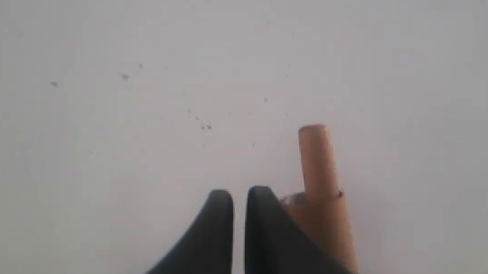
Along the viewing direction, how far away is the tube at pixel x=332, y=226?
314 mm
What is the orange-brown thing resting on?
The orange-brown thing is on a pale surface with a few dark specks.
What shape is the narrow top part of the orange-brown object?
It is roughly cylindrical, with a rounded end.
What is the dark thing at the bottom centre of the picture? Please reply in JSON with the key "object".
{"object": "gripper fingers"}
